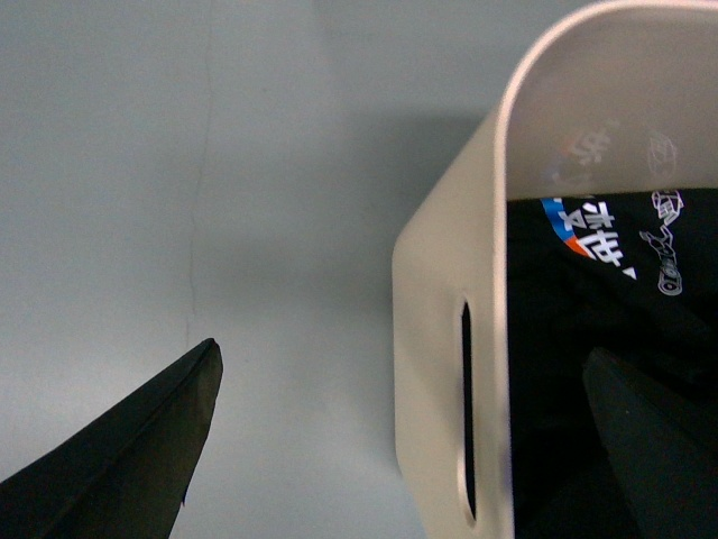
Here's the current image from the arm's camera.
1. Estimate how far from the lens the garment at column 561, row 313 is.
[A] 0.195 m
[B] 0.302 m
B
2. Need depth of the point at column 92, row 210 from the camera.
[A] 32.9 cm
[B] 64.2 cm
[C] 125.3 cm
A
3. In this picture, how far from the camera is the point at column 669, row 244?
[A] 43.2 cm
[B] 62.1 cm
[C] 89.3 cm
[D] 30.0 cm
D
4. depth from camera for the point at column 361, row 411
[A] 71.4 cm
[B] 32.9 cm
B
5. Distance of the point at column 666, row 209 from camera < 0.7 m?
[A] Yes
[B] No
A
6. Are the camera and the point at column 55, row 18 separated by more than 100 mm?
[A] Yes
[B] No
A
